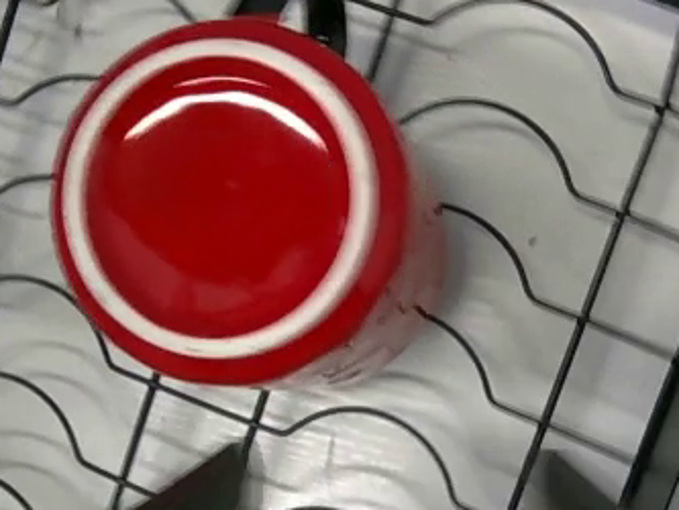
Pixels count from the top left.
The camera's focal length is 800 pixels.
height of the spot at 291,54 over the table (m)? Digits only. 0.105
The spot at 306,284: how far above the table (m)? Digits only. 0.106
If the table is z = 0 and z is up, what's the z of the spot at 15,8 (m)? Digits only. 0.000
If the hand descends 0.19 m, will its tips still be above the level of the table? No
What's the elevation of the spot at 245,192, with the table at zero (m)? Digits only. 0.105
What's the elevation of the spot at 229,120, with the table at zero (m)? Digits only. 0.105
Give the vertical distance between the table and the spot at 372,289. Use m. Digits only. 0.103
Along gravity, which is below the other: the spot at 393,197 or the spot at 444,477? spot at 444,477
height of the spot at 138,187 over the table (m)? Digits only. 0.105
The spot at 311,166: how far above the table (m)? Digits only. 0.106
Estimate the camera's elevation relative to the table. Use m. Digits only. 0.276
